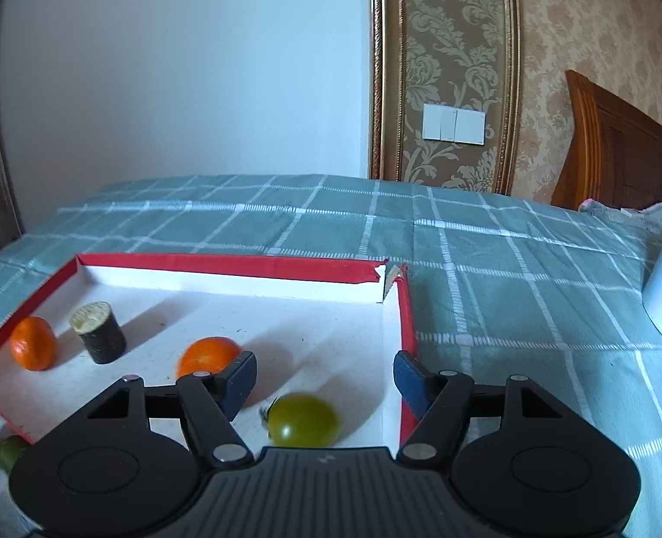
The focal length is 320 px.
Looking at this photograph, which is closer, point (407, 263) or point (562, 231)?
point (407, 263)

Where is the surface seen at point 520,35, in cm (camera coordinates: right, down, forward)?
(50.3, -62.6, 57.7)

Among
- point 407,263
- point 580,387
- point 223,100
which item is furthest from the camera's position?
point 223,100

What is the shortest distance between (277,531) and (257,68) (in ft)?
2.81

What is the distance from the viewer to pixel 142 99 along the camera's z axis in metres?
0.68

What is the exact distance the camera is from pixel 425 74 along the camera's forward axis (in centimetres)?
63.8

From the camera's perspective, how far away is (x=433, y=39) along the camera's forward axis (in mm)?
591

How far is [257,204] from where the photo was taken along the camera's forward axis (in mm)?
445

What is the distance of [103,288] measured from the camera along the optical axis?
264mm

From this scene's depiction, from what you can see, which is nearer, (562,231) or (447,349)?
(447,349)

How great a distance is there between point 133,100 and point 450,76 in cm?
82.3

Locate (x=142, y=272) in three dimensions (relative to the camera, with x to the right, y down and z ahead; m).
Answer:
(-0.173, 0.002, 0.261)

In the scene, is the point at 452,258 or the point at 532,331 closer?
the point at 532,331

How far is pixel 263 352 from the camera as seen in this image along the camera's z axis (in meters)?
0.21

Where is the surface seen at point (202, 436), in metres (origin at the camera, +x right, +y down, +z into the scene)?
(-0.028, 0.036, 0.059)

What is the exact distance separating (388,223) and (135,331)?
30.1 centimetres

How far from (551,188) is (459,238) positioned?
78.5cm

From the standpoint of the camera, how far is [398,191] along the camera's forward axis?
0.50 metres

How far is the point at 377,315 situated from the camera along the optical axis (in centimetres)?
23.6

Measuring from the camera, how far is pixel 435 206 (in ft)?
1.46

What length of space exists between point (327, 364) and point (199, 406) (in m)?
0.13

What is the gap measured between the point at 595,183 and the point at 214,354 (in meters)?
1.04

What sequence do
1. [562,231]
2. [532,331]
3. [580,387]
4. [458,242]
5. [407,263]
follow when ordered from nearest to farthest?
[580,387] < [532,331] < [407,263] < [458,242] < [562,231]
